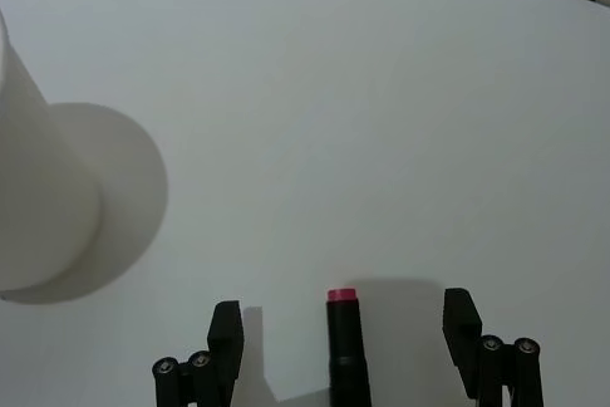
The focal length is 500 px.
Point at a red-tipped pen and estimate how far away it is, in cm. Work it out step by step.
Pixel: (344, 347)
Opposite edges: (329, 352), (363, 349)
Span in pixels = √((363 - 329)² + (352 - 349)²) = 34 px
Physical span ≈ 1.4 cm
Depth = focal length · physical span / span in pixels = 500 · 1.4 / 34 = 20.6 cm
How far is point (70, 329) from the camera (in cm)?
20.6
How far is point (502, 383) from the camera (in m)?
0.14
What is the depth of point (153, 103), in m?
0.25
